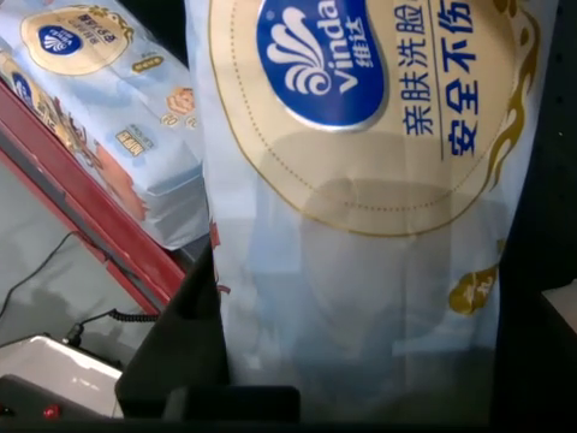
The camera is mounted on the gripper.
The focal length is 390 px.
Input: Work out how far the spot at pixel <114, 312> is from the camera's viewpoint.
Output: About 1.158 meters.
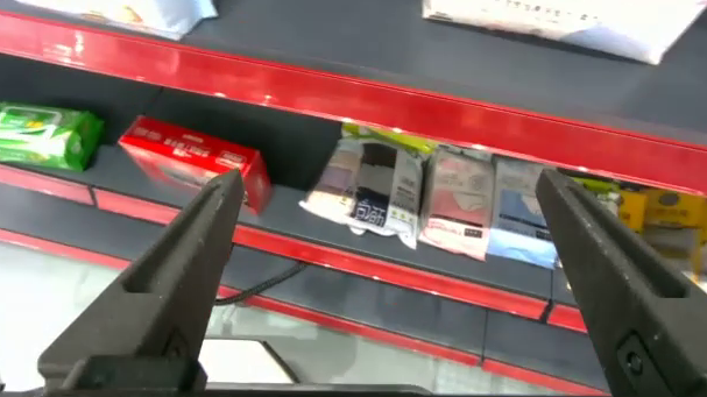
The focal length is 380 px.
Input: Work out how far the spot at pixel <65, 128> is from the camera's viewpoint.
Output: About 0.712 meters.
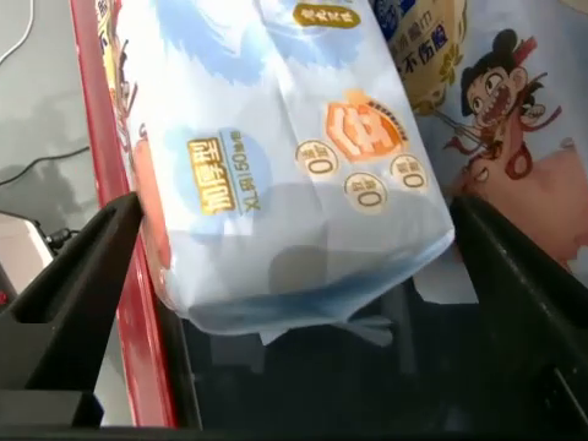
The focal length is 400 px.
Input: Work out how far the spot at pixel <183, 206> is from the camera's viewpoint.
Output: About 0.089 meters.
